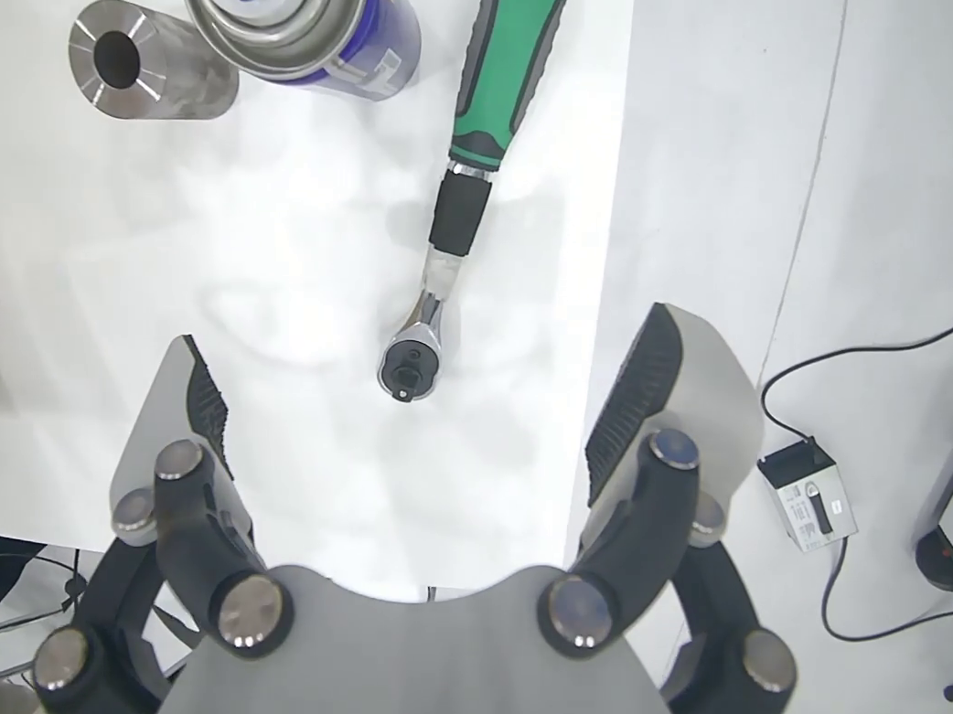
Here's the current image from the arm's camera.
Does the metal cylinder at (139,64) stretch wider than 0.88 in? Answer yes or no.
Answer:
Yes.
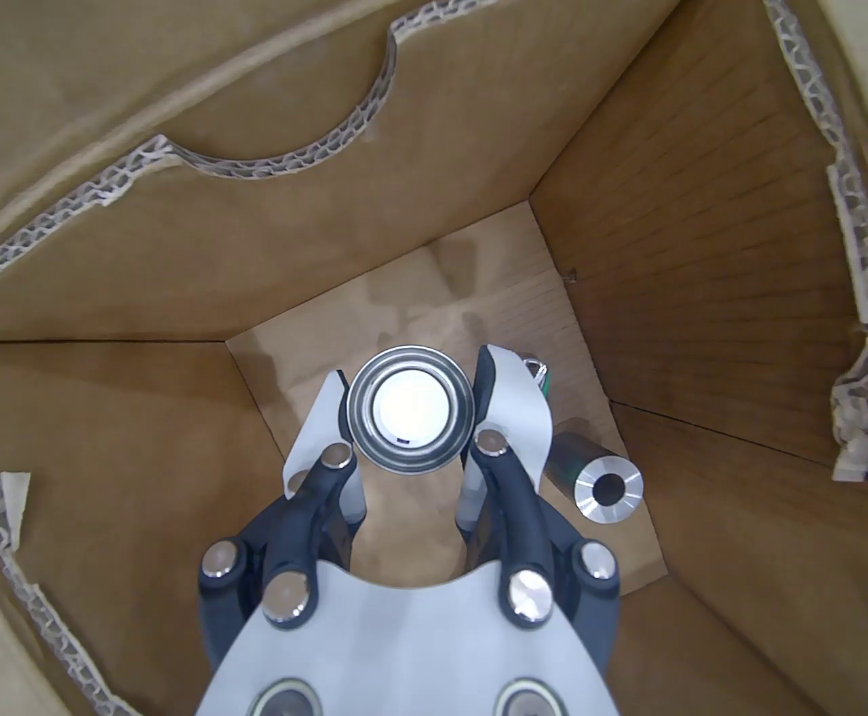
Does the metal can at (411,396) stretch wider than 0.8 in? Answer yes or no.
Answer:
Yes.
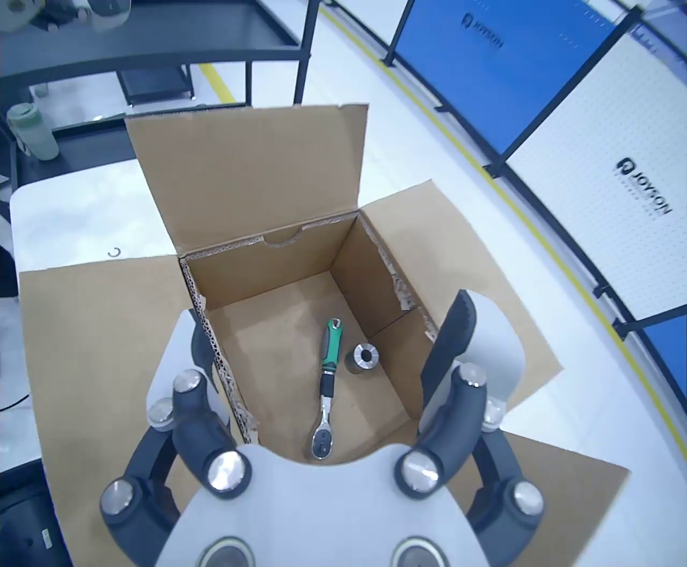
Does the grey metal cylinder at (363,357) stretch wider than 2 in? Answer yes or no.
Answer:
No.
